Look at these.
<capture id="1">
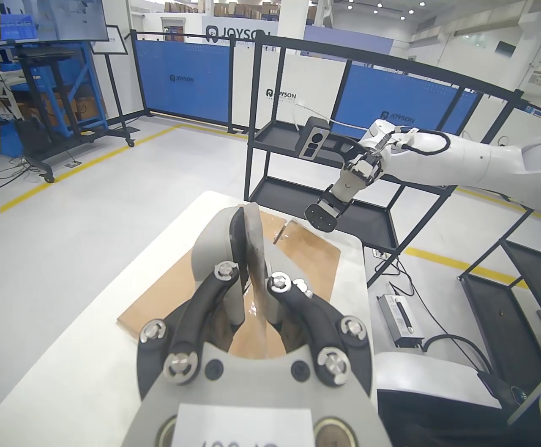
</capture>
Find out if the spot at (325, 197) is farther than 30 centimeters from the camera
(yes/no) Yes
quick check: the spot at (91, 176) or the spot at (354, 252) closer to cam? The spot at (354, 252)
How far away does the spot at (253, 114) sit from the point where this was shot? ~76 centimeters
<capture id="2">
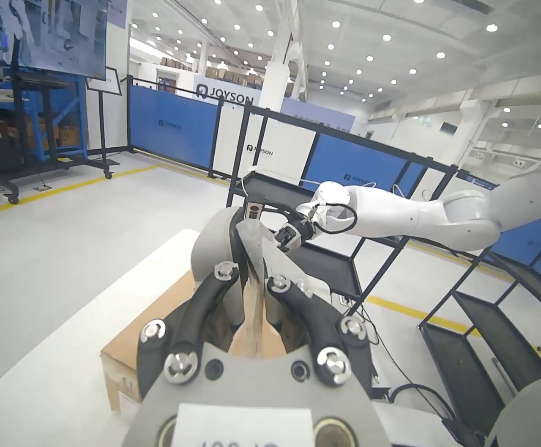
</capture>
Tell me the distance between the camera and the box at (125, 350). ~24 centimeters
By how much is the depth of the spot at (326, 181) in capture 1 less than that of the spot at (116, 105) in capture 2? 65 centimeters
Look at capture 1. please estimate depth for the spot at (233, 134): ~309 centimeters
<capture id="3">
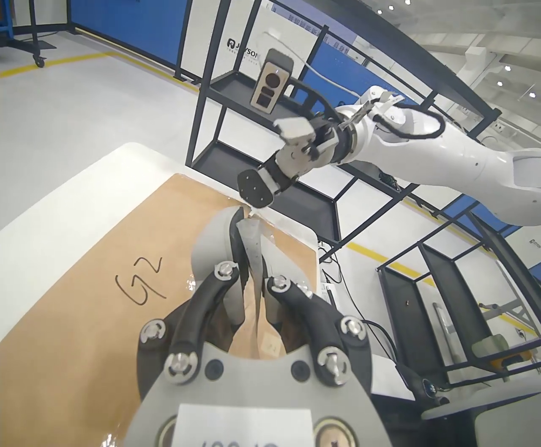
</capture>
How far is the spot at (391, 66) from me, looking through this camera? ~222 centimeters
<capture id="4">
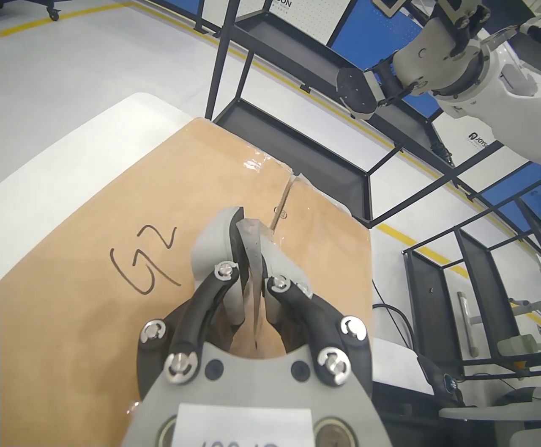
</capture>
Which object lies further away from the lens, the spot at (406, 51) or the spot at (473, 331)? The spot at (473, 331)
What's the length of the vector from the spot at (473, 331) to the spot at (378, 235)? ~98 centimeters
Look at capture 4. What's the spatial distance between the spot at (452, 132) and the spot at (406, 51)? ~325 centimeters
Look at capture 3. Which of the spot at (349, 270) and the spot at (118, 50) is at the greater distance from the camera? The spot at (118, 50)
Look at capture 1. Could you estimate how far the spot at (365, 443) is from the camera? ~5 centimeters
